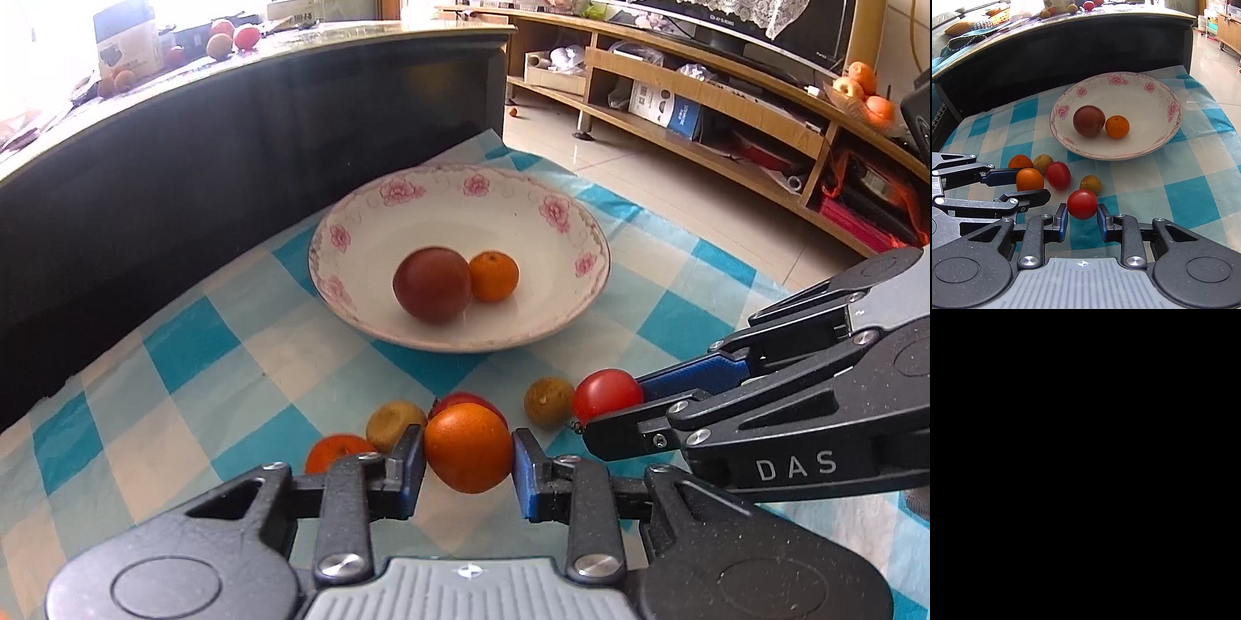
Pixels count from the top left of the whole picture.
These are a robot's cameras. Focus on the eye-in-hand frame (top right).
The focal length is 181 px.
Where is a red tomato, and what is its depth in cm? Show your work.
Location: (1058, 175)
Edge pixels: (1051, 163), (1066, 189)
Apparent size = sqrt((1066 - 1051)^2 + (189 - 163)^2) = 30 px
Real size ≈ 3.5 cm
Distance from the camera = focal length * real size / apparent size = 181 * 3.5 / 30 = 21.1 cm
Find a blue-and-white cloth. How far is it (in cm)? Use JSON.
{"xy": [1204, 182], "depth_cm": 17.5}
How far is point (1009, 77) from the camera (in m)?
0.331
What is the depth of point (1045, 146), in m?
0.264
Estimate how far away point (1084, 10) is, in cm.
32.3
